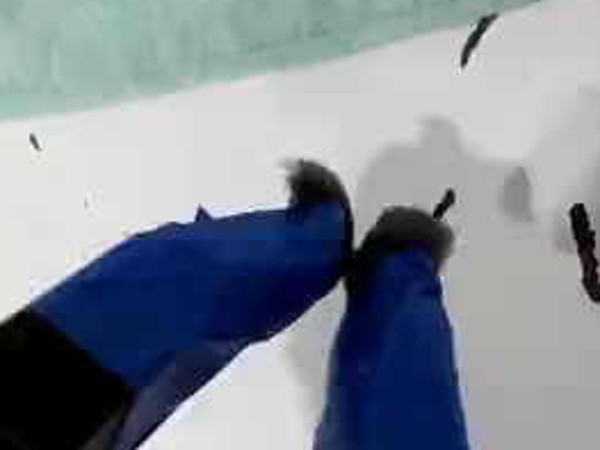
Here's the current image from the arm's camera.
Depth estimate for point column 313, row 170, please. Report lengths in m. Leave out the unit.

0.204

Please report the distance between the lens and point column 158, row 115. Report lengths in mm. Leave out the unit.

221

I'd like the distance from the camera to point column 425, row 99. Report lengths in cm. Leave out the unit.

19.2

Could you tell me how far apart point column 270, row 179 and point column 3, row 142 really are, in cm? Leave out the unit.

6.5

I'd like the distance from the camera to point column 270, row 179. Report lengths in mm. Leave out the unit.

209

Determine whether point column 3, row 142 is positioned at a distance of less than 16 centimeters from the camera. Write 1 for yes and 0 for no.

0

